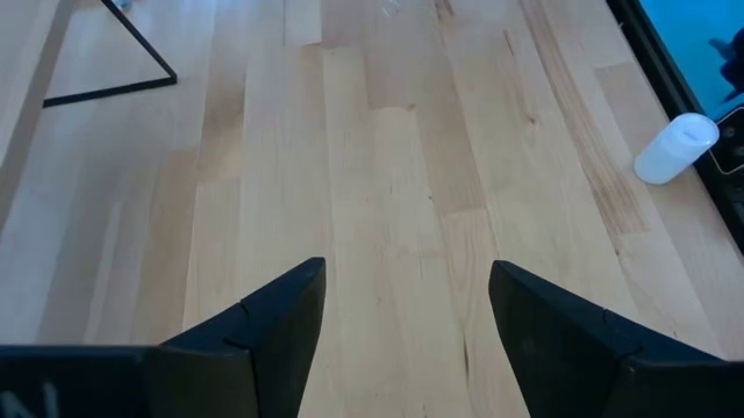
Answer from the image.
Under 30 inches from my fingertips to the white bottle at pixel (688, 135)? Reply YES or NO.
YES
